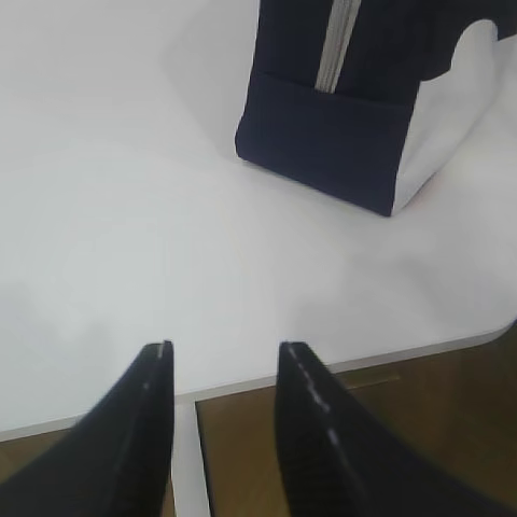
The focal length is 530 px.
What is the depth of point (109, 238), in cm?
40.5
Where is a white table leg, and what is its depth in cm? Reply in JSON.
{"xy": [190, 490], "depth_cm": 75.6}
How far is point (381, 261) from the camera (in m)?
0.371
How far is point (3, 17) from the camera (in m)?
0.591
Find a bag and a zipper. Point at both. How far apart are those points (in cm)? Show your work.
Bag: pixel (369, 91), depth ≈ 32.3 cm
Zipper: pixel (331, 75), depth ≈ 32.7 cm
Gap in the image plane ≈ 2.5 cm
Depth gap = 32.7 − 32.3 = 0.4 cm
Distance = √(gap in the image plane² + depth gap²) = √(2.5² + 0.4²) = 2.5 cm
